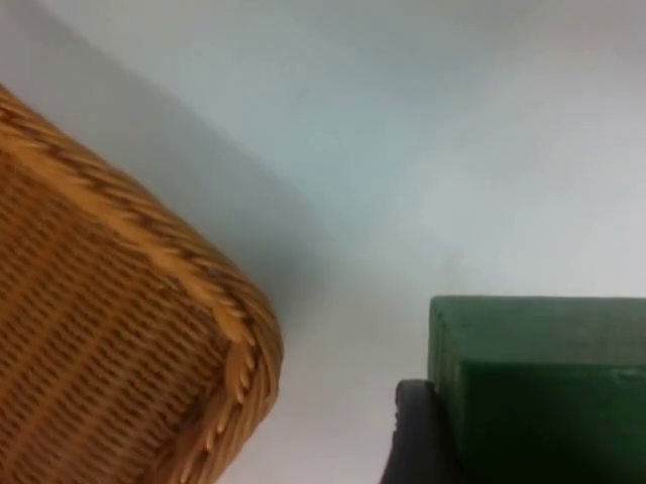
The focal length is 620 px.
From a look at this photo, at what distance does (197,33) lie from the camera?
316 mm

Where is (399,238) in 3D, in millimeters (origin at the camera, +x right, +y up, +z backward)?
(34, 7, -288)

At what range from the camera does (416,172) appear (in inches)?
11.36

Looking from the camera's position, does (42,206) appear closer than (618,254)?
No

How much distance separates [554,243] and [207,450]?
169 mm

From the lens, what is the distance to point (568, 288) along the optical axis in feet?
0.891

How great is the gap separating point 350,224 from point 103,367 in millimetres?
138

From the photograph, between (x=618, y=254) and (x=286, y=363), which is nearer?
(x=618, y=254)

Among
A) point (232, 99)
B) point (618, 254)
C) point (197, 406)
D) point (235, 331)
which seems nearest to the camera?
point (235, 331)

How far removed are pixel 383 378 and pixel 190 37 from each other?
0.640 feet

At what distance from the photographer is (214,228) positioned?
0.307m

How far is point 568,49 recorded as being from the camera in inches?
10.95

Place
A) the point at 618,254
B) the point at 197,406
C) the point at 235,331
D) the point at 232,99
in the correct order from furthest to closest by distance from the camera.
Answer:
1. the point at 232,99
2. the point at 197,406
3. the point at 618,254
4. the point at 235,331

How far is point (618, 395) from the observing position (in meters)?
0.088

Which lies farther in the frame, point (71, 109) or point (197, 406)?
point (71, 109)

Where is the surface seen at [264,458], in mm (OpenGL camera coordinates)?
(-29, -97, -293)

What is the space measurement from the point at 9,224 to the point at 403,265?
0.200 metres

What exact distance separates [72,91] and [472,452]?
0.305 metres

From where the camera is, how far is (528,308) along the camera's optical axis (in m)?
0.127

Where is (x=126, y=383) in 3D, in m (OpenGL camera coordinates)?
(-0.096, -0.062, -0.297)

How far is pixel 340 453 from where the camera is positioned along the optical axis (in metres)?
0.286

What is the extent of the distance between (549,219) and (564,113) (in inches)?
1.87

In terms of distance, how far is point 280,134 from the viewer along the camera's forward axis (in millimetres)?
303
